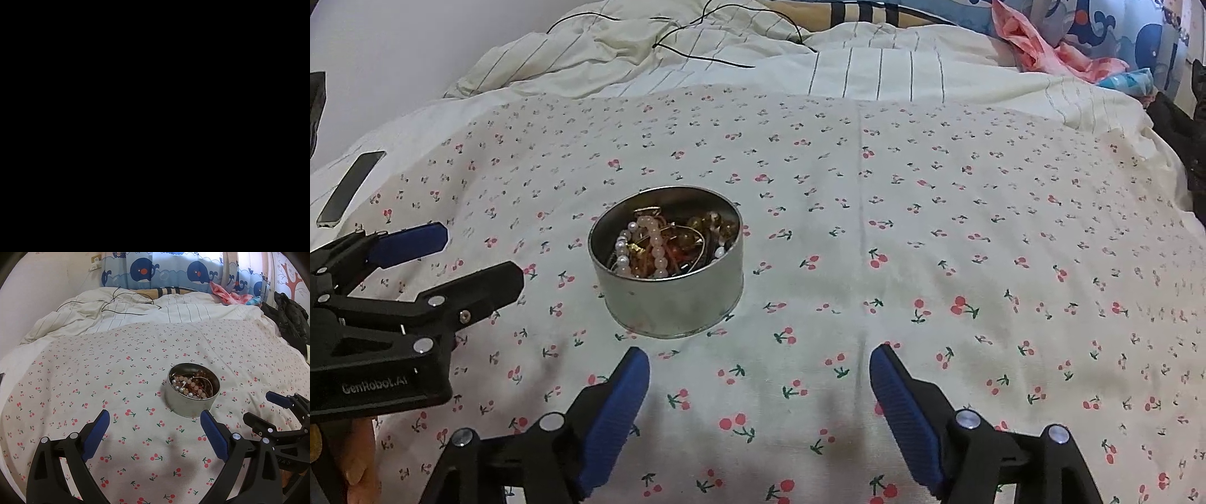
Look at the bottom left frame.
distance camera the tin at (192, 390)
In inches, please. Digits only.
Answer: 7.8
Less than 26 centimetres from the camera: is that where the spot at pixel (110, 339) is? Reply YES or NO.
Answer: NO
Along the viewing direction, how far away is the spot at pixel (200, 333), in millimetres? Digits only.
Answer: 378
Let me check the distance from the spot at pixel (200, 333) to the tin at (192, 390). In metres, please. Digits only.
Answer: 0.272
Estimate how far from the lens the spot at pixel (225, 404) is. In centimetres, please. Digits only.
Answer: 19.5
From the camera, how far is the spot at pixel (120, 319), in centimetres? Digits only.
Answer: 54.7
